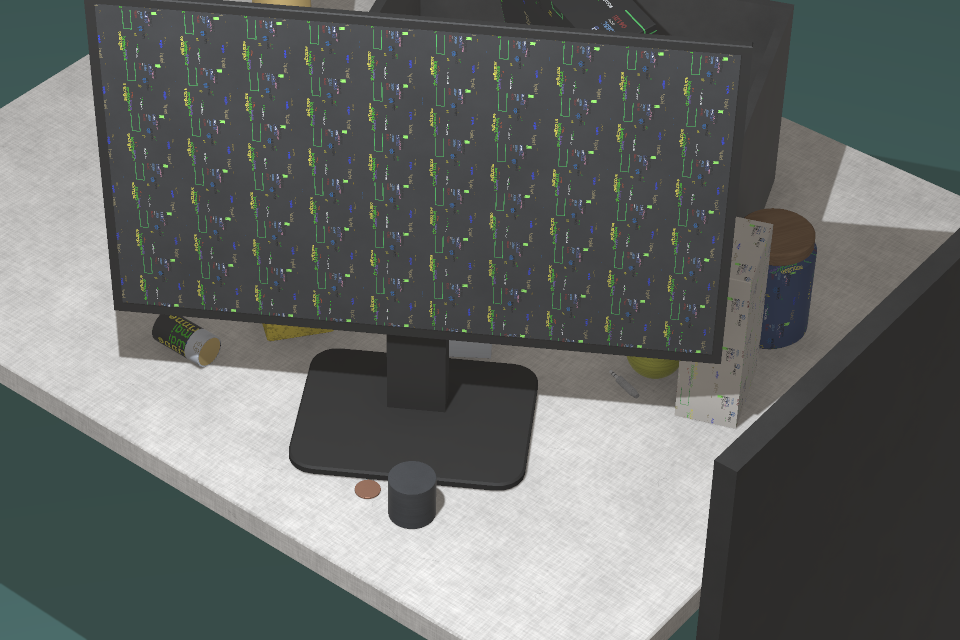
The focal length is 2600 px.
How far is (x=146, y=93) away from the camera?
2.231 m

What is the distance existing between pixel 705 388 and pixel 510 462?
197 millimetres

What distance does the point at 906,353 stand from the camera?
2.066 m

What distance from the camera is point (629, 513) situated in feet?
7.736

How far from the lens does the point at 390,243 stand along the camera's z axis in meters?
2.306

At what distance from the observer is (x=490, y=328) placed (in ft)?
7.730

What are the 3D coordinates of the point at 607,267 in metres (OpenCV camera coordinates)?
(0.113, -0.046, 2.295)

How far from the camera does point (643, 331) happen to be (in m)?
2.337

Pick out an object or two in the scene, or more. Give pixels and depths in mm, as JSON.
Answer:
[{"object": "plug", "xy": [625, 385], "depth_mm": 2480}, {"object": "coin", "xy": [367, 489], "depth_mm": 2373}]

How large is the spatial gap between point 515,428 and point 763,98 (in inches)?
16.01

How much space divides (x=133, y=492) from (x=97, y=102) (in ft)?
3.616

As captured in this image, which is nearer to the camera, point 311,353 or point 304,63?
point 304,63

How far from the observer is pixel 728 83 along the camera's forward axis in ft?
7.066

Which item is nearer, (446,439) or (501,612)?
(501,612)

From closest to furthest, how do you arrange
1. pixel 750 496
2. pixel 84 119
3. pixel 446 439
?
pixel 750 496, pixel 446 439, pixel 84 119

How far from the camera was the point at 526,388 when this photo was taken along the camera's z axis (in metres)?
2.470

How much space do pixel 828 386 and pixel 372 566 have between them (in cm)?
52.5

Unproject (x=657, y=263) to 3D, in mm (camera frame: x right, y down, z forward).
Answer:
(156, -50, 2285)
